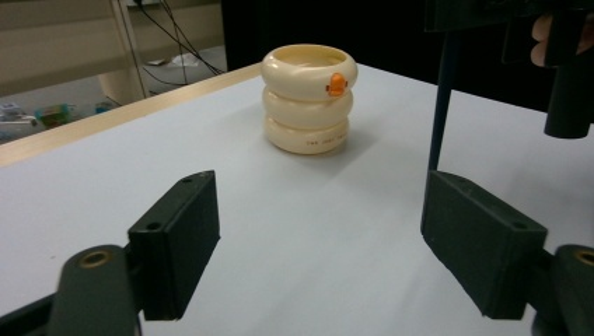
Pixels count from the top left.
breadth of the holder: 9.7 centimeters
the holder distance to camera: 30.4 centimeters
